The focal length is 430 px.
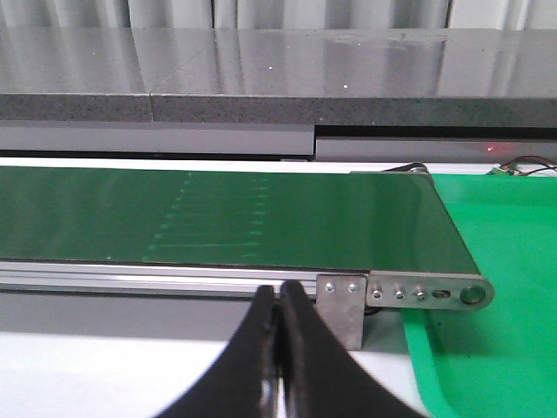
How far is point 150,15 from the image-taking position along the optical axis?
3.583 ft

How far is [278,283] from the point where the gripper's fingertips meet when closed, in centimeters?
18.6

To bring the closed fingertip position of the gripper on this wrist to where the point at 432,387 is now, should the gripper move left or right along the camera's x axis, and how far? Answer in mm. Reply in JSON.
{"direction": "right", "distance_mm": 91}

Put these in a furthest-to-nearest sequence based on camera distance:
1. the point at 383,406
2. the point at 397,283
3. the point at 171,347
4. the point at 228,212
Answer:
1. the point at 228,212
2. the point at 171,347
3. the point at 397,283
4. the point at 383,406

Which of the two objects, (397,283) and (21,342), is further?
(21,342)

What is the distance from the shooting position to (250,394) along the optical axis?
67 millimetres

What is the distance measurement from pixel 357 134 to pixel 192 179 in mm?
285

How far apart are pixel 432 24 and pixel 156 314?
1.00 meters

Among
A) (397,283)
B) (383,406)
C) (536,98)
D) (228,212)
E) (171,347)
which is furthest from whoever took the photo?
(536,98)

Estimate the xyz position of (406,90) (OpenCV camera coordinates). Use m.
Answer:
(0.178, -0.148, 0.585)

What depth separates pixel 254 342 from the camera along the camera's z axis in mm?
83

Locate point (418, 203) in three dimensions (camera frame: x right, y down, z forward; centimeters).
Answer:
(12.4, 0.4, 37.3)

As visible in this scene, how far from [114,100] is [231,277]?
15.11 inches

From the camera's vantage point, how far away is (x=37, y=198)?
1.268 feet

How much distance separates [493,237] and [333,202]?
190 mm

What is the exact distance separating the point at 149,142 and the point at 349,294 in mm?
429

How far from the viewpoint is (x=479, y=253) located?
1.380 feet

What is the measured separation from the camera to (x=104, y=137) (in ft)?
2.05

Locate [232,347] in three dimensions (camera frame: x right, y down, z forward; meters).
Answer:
(-0.008, 0.028, 0.082)

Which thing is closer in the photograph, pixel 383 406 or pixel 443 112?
pixel 383 406

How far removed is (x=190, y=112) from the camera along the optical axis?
1.918 feet

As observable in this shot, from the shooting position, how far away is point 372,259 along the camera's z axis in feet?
0.99

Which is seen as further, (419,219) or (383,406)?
(419,219)

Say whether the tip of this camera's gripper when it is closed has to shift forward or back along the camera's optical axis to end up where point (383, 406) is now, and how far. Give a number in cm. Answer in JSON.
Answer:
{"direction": "back", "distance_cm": 5.4}

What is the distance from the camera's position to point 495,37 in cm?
93.1

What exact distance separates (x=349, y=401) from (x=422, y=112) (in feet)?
1.81

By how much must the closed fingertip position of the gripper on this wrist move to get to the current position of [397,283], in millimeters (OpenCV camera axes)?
(79, 25, 172)
